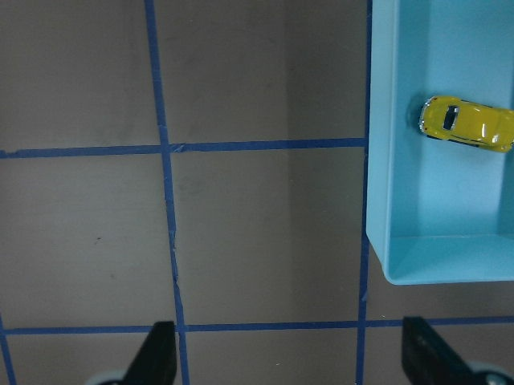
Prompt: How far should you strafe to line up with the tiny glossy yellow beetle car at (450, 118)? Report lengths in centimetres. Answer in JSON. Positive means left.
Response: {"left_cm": -19.1}

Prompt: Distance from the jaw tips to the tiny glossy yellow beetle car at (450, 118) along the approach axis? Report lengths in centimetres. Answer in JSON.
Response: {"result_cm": 24.3}

